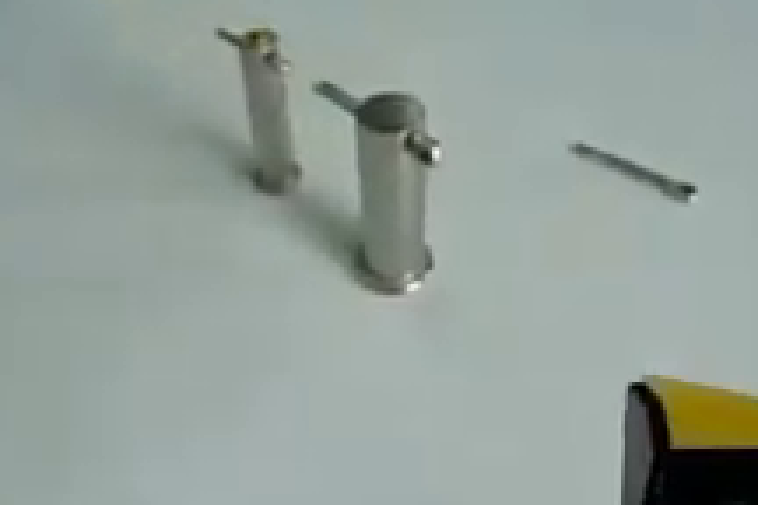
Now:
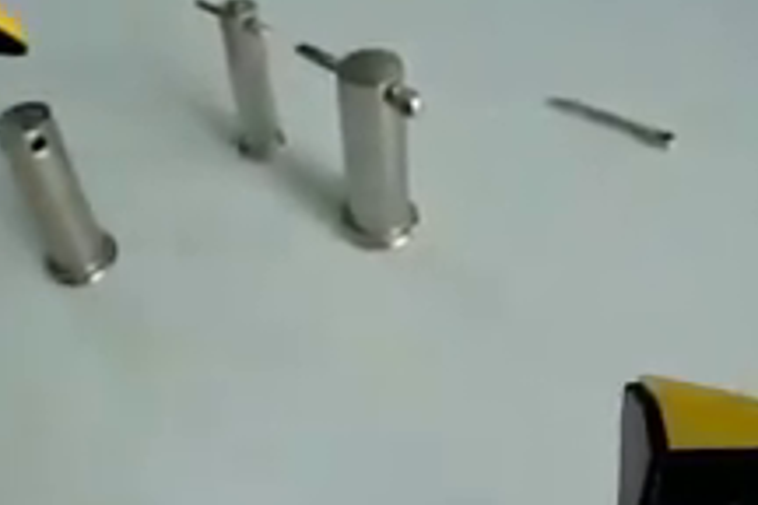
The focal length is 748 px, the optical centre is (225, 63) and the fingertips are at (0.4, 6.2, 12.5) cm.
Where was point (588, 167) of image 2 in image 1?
[607, 216]
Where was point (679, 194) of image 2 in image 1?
[698, 244]
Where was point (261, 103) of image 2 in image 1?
[278, 137]
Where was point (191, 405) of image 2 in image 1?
[192, 439]
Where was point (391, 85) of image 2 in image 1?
[412, 133]
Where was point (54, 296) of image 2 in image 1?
[59, 316]
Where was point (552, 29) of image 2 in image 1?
[577, 67]
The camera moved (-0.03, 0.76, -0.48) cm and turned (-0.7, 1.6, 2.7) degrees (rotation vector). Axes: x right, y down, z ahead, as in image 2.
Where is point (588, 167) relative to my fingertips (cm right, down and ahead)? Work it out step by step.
Match in image 1: (607, 216)
Lens distortion: too large to triangulate
Depth by eye: about 24.4 cm
Right of the camera: about 13.0 cm
Down from the camera: about 3.7 cm
From the fingertips = (right, down, depth) - fingertips = (13.0, 3.7, 24.4) - (0.4, 6.2, 12.5) = (12.6, -2.5, 11.9) cm
Would closing now pinch that exact spot? no
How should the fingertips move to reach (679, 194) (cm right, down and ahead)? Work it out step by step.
Match in image 1: (698, 244)
Lens distortion: too large to triangulate
Depth by eye: about 22.1 cm
Right of the camera: about 15.6 cm
Down from the camera: about 4.5 cm
From the fingertips = (right, down, depth) - fingertips = (15.6, 4.5, 22.1) - (0.4, 6.2, 12.5) = (15.2, -1.7, 9.6) cm
Would closing now pinch that exact spot? no
